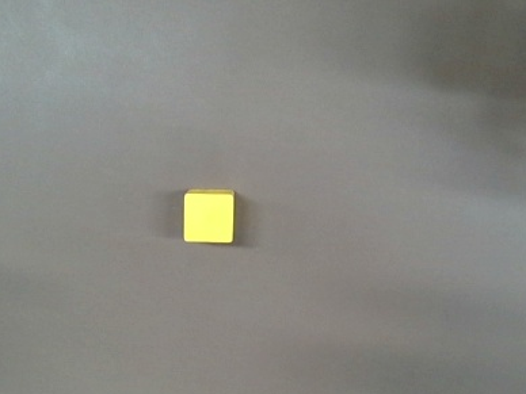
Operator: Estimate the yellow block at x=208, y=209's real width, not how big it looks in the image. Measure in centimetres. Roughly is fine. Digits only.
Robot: 5
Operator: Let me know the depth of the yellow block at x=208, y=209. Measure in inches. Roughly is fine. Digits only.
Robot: 21
